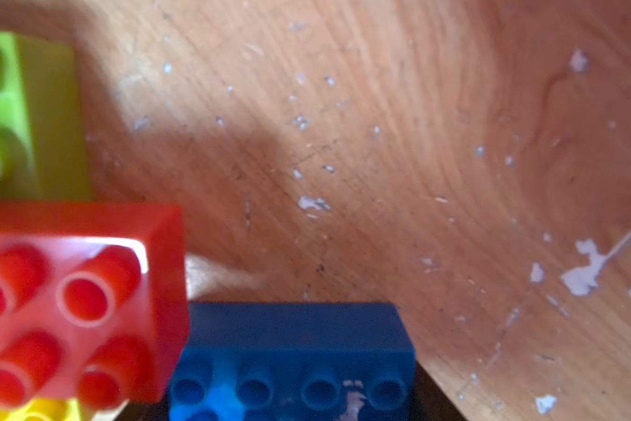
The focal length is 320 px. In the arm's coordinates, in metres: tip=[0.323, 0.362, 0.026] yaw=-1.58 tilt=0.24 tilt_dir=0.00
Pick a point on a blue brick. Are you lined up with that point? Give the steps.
Blue brick: at (289, 380)
Spot straight below the gripper: (292, 376)
Error right in the picture ≈ -0.001 m
Error up in the picture ≈ 0.011 m
Picture right, in the arm's axes = (cos(yaw), sin(yaw)) = (cos(-1.58), sin(-1.58)) = (-0.009, -1.000)
Picture up, in the arm's axes = (-sin(yaw), cos(yaw)) = (1.000, -0.009)
Move = error right × picture right + error up × picture up = -0.001 × (-0.009, -1.000) + 0.011 × (1.000, -0.009) = (0.011, 0.001) m
Goal = tip + move = (0.323, 0.362) + (0.011, 0.001) = (0.334, 0.363) m
Distance to move = √(0.011² + 0.001²) = 0.011 m
Lined up (within 0.02 m)? 0.011 < 0.02, so yes
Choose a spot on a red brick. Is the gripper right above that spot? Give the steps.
Red brick: at (9, 306)
Spot straight below the gripper: (292, 376)
Error right in the picture ≈ -0.046 m
Error up in the picture ≈ 0.043 m
Picture right, in the arm's axes = (cos(yaw), sin(yaw)) = (cos(-1.58), sin(-1.58)) = (-0.009, -1.000)
Picture up, in the arm's axes = (-sin(yaw), cos(yaw)) = (1.000, -0.009)
Move = error right × picture right + error up × picture up = -0.046 × (-0.009, -1.000) + 0.043 × (1.000, -0.009) = (0.043, 0.046) m
Goal = tip + move = (0.323, 0.362) + (0.043, 0.046) = (0.366, 0.408) m
Distance to move = √(0.043² + 0.046²) = 0.063 m
Lined up (within 0.02 m)? 0.063 ≥ 0.02, so no
